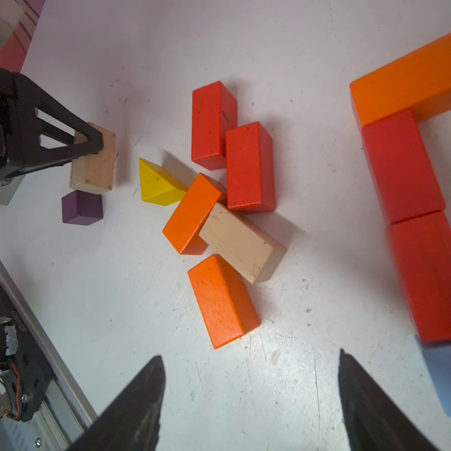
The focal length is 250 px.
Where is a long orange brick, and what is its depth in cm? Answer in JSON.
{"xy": [427, 82], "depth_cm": 14.5}
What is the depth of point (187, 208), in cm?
21.1
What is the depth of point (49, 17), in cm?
41.4
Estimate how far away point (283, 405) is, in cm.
18.8
